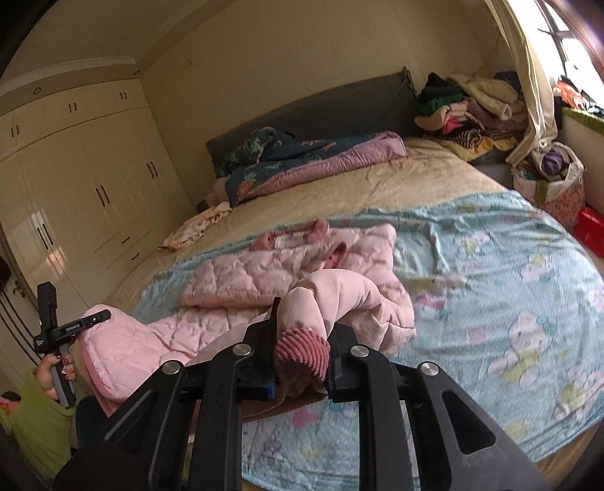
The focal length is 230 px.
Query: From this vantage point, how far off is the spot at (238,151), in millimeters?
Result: About 1630 millimeters.
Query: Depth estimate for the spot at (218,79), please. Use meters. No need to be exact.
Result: About 1.95 meters.
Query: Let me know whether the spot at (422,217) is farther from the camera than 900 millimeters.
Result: Nope
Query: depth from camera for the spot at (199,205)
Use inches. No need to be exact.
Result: About 97 inches.
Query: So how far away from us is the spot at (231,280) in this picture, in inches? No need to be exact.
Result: 19 inches.
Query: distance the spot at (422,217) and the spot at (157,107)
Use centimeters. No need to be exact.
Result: The distance is about 330 centimeters.
